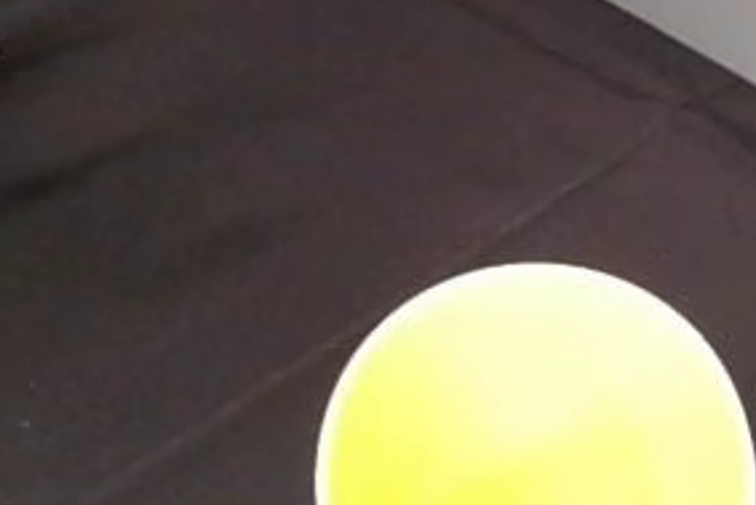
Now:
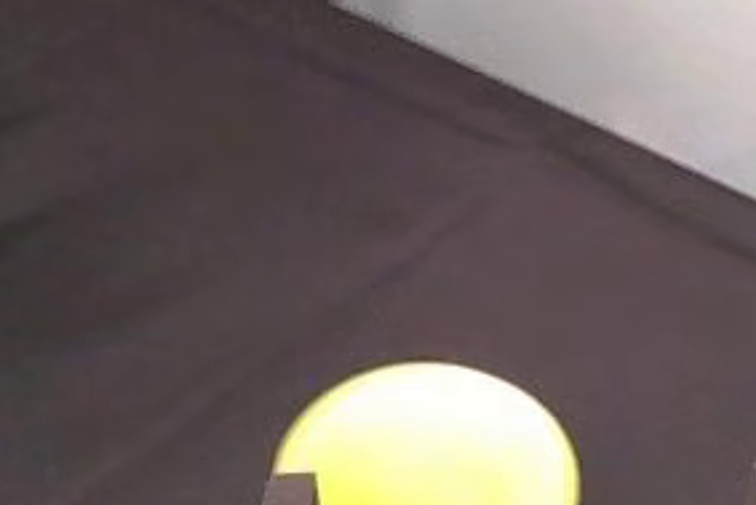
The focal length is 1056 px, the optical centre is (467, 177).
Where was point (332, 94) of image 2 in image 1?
[451, 25]
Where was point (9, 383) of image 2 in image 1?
[75, 336]
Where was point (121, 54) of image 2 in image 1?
out of view
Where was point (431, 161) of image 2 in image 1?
[557, 112]
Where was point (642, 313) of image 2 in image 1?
out of view
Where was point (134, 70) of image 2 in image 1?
out of view
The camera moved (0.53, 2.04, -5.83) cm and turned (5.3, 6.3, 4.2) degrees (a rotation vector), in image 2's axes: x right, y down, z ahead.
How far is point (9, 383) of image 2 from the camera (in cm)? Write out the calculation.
Same point in image 1: (75, 336)
Lens distortion: small
Corrected for the turn = (75, 336) rotated by (-5.3, -6.3, -4.2) degrees = (-55, 483)
Shift in y = 483 - 383 = 100 px
Pixels from centre = 483 - 177 = 306 px
Depth = (focal length × move down - pixels from centre × move ahead) / shift = (1056 × 2.04 - 306 × (-5.83)) / 100 = (2154.24 - (-1783.98)) / 100 = 3938.22 / 100 = 39.4 cm
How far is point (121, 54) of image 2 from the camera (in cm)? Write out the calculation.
Same point in image 1: out of view, so can't triangulate
Estimated depth ≈ 58.9 cm
